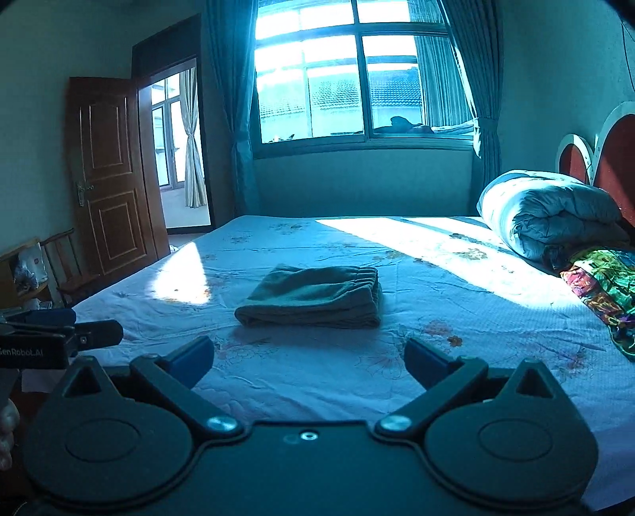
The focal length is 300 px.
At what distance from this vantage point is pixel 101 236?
1.965m

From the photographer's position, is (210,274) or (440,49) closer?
(210,274)

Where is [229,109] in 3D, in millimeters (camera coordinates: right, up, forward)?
(-577, 1137, 1802)

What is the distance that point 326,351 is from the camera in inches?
20.10

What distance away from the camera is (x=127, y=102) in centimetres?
196.5

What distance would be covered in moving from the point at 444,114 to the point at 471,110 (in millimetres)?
1133

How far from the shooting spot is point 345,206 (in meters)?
2.000

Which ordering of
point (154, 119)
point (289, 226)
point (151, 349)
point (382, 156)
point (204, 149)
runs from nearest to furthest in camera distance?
point (151, 349), point (289, 226), point (382, 156), point (204, 149), point (154, 119)

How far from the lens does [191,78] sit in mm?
3245

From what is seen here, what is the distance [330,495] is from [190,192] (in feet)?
14.157

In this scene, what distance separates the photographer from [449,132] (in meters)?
1.913

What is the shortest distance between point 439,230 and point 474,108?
1.066 m

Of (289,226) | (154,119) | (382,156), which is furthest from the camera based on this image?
(154,119)

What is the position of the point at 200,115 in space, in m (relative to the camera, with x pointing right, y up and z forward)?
(-0.892, 1.249, 2.011)

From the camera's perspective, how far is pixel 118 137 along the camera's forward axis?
196.8 centimetres

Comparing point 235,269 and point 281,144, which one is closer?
point 235,269

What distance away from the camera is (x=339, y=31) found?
1625 millimetres

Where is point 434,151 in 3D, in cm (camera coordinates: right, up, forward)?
(83.3, 81.6, 177.1)

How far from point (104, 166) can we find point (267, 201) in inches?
57.31

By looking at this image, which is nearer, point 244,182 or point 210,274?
point 210,274

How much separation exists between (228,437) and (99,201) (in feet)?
8.538

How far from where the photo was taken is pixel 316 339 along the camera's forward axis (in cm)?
54.5

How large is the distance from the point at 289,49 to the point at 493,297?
7.487ft
